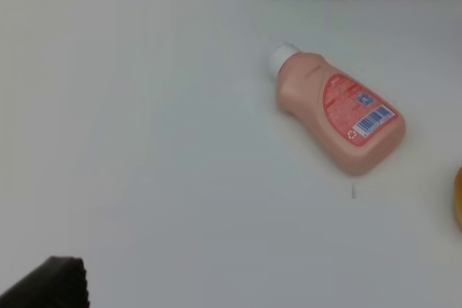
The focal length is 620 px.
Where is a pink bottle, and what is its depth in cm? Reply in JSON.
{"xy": [357, 127], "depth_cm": 40.6}
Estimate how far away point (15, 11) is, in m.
0.517
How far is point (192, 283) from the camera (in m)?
0.379
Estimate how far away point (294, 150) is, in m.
0.435
